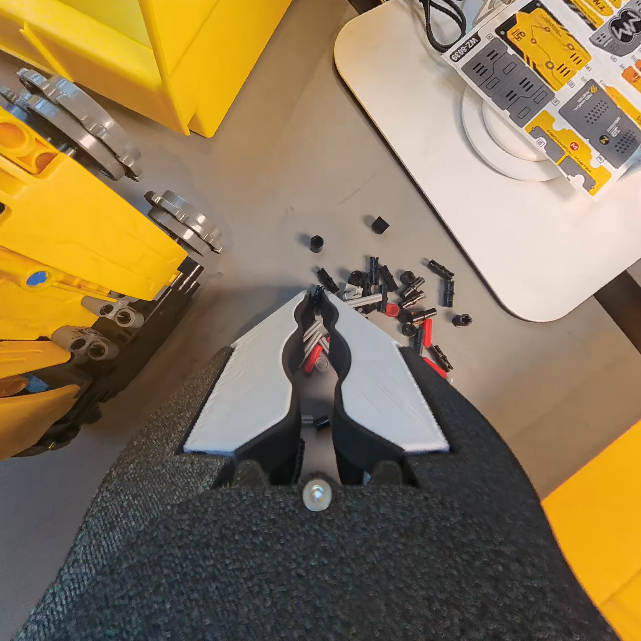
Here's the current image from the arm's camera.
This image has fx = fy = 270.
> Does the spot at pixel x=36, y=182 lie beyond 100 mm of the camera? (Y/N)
N
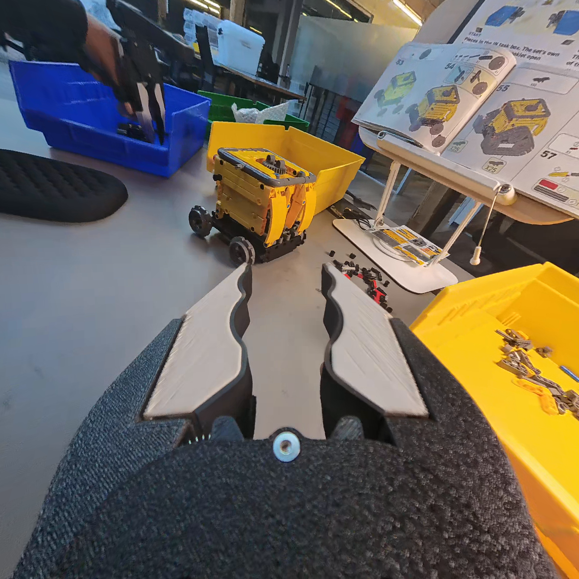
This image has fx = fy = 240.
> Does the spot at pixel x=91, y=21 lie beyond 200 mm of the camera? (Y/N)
Y
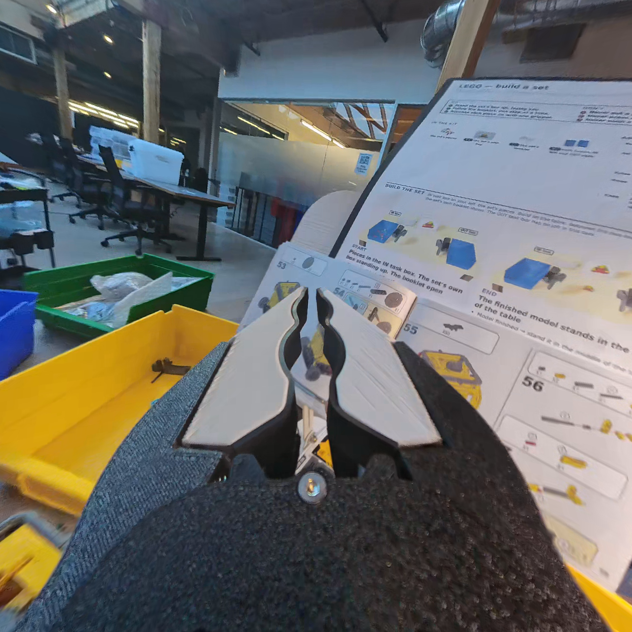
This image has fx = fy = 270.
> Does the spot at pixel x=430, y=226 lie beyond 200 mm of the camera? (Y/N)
Y
